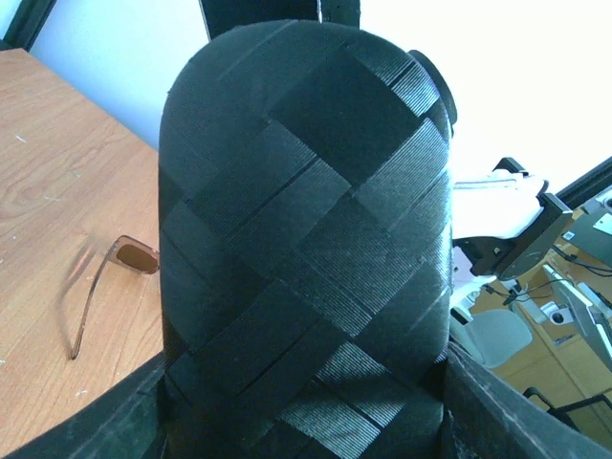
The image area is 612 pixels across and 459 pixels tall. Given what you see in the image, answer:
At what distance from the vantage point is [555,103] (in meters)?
0.691

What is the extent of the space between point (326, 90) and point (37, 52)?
85.2 centimetres

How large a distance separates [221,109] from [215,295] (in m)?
0.036

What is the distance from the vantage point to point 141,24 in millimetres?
665

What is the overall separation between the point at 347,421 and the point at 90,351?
0.373 metres

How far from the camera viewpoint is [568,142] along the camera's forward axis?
72.6cm

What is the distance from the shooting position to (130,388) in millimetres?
71

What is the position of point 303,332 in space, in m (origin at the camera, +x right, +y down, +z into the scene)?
(0.000, 0.020, 0.072)

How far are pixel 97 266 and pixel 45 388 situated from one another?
0.149 metres

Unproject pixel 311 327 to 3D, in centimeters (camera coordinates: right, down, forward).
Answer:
(0.2, 1.9, 7.2)

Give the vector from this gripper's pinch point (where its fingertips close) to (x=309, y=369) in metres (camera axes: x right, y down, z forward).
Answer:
(0.000, -0.008, -0.022)

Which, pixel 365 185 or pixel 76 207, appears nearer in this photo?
pixel 365 185

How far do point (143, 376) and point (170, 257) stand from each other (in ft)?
0.082

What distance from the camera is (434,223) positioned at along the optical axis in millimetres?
76

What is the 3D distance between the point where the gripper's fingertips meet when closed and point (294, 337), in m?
0.027

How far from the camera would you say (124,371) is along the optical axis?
14.95 inches

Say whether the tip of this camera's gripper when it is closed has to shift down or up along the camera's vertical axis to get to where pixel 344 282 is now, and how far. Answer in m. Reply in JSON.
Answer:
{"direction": "up", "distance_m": 0.025}

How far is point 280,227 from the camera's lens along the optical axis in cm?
7.1

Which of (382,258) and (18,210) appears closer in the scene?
(382,258)

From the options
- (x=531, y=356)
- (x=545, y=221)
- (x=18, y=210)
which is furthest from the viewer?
(x=531, y=356)

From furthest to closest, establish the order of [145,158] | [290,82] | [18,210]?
[145,158], [18,210], [290,82]

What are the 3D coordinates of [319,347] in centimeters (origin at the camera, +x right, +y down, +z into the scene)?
(0.3, 2.3, 7.3)

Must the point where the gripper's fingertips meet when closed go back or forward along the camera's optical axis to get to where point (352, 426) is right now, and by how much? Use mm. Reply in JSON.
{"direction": "back", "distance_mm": 19}

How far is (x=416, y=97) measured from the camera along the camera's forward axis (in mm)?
73

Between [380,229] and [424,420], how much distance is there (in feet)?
0.141

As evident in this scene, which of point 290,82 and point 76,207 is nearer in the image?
point 290,82

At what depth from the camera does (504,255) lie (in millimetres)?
424
